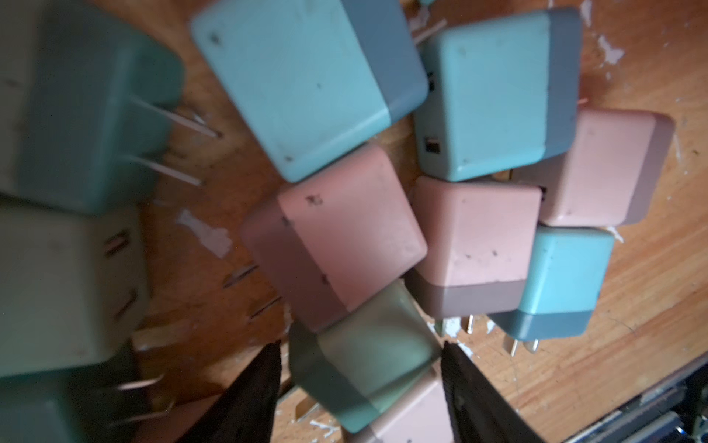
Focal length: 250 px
**Let me know the depth of the point at <405, 165>. Use mm.**
97

**Give a pixel on a mint plug, and its distance along the optical axis in mm.**
<375, 333>, 80 mm

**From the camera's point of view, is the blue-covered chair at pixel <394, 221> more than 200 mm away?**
not in the image

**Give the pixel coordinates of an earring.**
not in view

